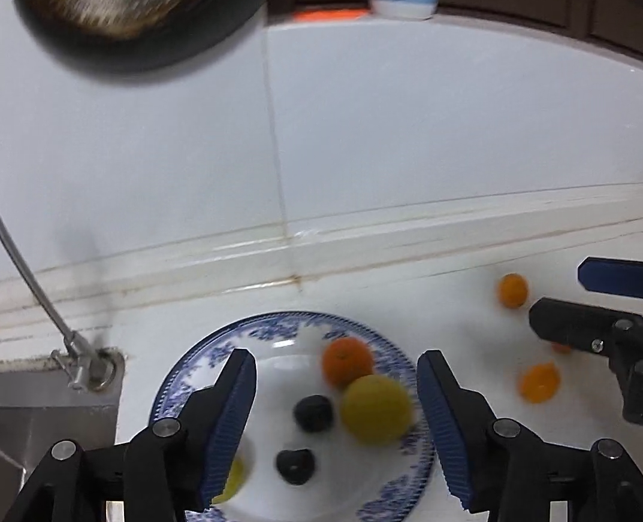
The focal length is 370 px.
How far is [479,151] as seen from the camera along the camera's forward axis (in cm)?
34.4

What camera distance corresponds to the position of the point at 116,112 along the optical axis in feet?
0.83

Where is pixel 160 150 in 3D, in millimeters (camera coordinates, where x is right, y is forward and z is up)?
(-139, 286, 95)

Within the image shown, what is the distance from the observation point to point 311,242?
0.36m

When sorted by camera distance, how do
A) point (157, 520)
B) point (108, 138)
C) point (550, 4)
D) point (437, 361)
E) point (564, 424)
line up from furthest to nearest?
1. point (550, 4)
2. point (108, 138)
3. point (564, 424)
4. point (437, 361)
5. point (157, 520)

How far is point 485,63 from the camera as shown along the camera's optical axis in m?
0.28

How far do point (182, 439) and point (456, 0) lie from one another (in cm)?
42.0

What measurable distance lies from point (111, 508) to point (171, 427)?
23.6cm

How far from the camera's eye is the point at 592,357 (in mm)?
277

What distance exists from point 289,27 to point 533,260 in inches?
14.25

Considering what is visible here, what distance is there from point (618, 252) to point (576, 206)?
9.5 centimetres

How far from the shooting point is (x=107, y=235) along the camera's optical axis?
32.6 centimetres

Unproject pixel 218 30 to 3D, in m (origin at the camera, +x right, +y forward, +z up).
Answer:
(-0.075, 0.220, 0.165)

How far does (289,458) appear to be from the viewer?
0.721 ft

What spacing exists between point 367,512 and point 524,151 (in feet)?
1.24

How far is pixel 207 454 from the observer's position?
0.238ft

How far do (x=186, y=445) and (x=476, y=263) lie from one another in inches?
14.98

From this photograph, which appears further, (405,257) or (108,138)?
(405,257)

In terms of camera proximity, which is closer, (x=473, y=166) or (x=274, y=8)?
(x=274, y=8)

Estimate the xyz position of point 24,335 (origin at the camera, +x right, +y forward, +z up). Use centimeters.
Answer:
(-36.7, 33.8, -9.0)

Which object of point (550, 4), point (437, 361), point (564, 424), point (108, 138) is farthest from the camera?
point (550, 4)

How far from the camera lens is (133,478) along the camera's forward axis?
5.9 cm

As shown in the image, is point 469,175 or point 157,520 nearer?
point 157,520
